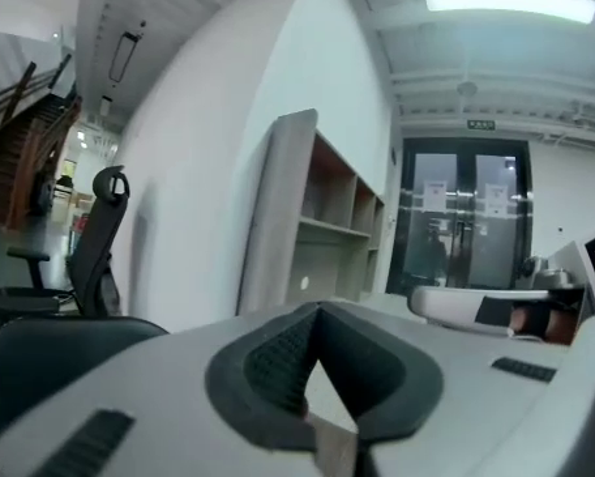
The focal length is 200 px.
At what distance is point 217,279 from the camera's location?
1.411ft

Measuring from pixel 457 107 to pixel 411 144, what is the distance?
0.86 m

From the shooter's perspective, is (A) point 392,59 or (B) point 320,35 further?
(A) point 392,59

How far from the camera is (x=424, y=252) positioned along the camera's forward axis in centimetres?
240.7

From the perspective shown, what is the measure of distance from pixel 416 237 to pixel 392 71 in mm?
2136

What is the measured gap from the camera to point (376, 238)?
1.10 metres

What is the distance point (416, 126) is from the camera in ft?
7.04

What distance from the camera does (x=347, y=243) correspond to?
37.42 inches

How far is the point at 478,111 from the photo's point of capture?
1528 mm

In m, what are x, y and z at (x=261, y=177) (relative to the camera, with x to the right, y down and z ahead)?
(-0.091, -0.150, 0.466)

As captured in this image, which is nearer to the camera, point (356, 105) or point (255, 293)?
point (255, 293)

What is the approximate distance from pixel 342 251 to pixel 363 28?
146.9 cm

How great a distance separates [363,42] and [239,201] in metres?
1.34

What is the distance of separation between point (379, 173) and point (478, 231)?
1913 mm

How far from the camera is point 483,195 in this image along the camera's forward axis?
1.92 m

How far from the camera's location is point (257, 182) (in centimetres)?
46.3

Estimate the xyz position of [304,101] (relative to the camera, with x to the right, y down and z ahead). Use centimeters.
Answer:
(1.6, -44.1, 53.9)

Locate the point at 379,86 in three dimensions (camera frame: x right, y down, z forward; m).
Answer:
(0.626, -1.171, 1.168)

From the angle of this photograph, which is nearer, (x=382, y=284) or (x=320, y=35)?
(x=320, y=35)

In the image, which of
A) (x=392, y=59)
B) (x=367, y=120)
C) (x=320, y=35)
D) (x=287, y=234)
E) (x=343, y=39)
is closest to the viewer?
(x=287, y=234)

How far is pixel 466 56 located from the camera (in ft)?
3.03

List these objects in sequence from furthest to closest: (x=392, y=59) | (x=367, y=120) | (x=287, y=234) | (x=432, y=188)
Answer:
1. (x=432, y=188)
2. (x=392, y=59)
3. (x=367, y=120)
4. (x=287, y=234)

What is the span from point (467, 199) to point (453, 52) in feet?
6.03
